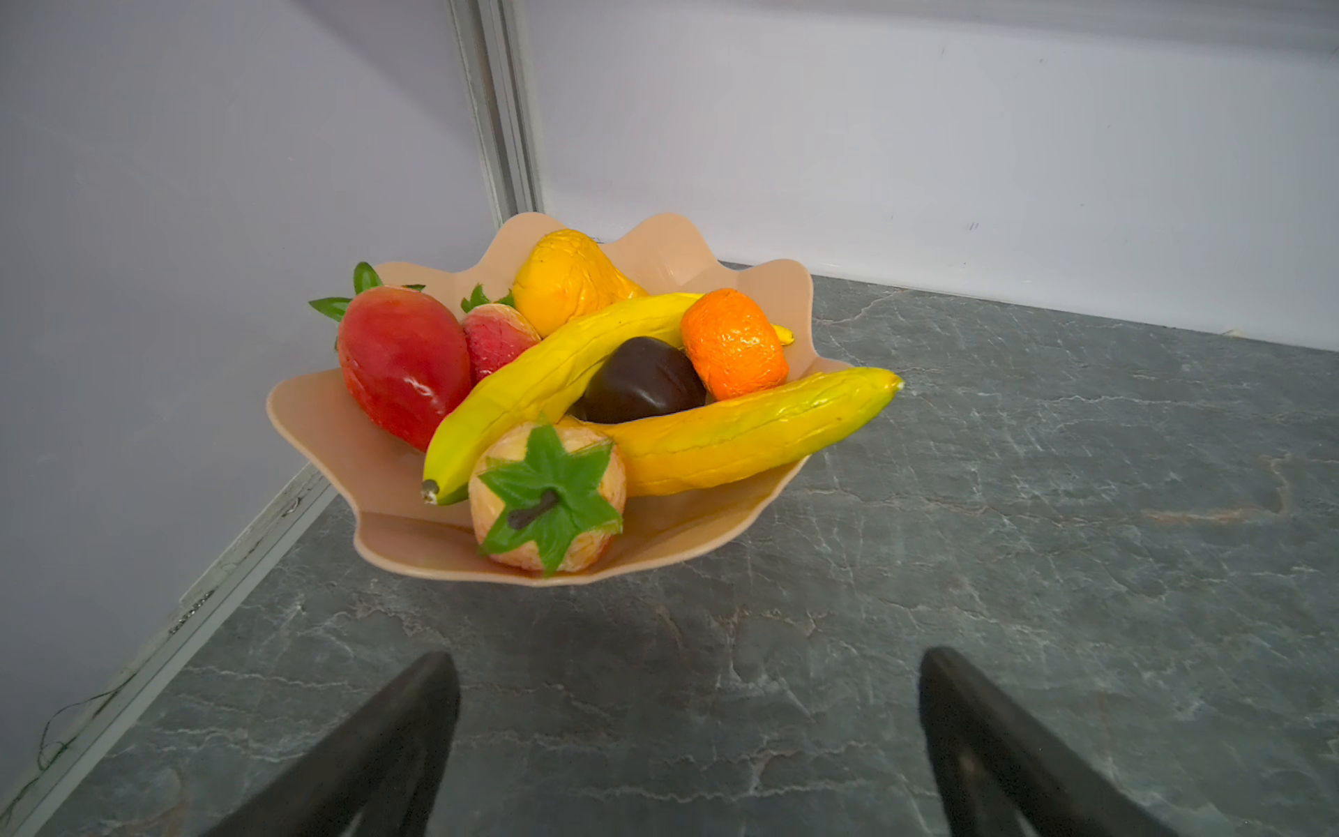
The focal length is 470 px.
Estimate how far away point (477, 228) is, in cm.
41.0
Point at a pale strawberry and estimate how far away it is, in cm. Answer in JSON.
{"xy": [546, 501], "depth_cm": 13.1}
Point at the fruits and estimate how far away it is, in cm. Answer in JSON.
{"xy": [579, 378], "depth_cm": 22.4}
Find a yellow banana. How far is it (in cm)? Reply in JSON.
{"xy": [747, 428], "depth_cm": 17.2}
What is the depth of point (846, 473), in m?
0.254
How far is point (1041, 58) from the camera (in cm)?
31.0
